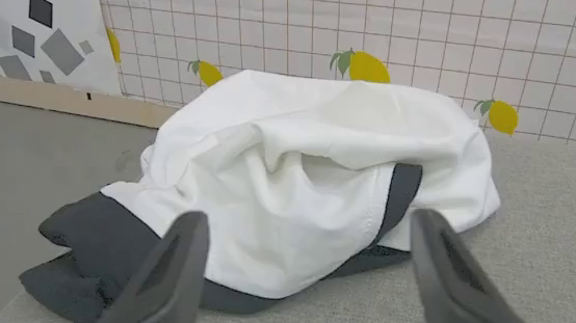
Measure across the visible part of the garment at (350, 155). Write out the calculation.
Actual span ≈ 20.6 cm
Endpoints: (142, 225), (468, 117)
Span in the image = √((468 - 142)² + (225 - 117)²) = 343 px
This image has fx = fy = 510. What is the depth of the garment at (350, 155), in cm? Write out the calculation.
Depth = focal length × actual span / span in the image = 510 × 20.6 / 343 = 30.6 cm
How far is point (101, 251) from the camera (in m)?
0.305
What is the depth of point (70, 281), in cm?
30.6
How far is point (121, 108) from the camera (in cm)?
124.6
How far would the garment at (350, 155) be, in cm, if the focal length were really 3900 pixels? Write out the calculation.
Depth = focal length × actual span / span in the image = 3900 × 20.6 / 343 = 234.2 cm
